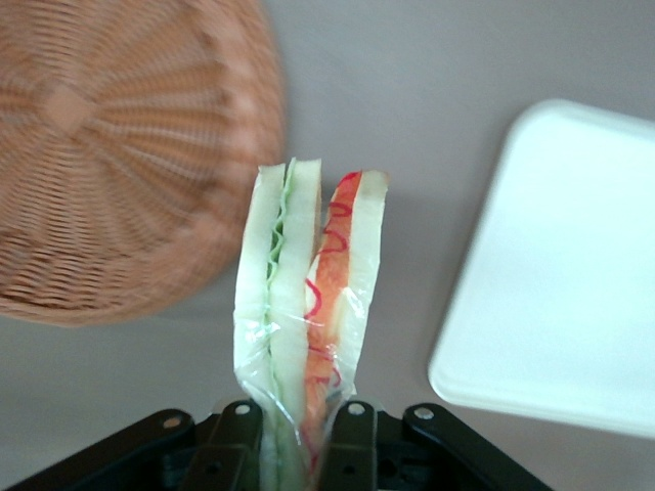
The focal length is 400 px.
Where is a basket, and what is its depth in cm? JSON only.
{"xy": [114, 153], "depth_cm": 28.2}
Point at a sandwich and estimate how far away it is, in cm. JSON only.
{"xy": [308, 297], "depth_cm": 13.1}
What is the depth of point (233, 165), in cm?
27.4
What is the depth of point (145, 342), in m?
0.35
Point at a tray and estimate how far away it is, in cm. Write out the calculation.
Pixel: (573, 266)
Edge pixels: (538, 418), (593, 107)
Size in pixels = sqrt((593 - 538)^2 + (418 - 107)^2) = 316 px
Actual size ≈ 28.5 cm
Depth = focal length * actual size / size in pixels = 400 * 28.5 / 316 = 36.1 cm
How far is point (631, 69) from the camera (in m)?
0.29
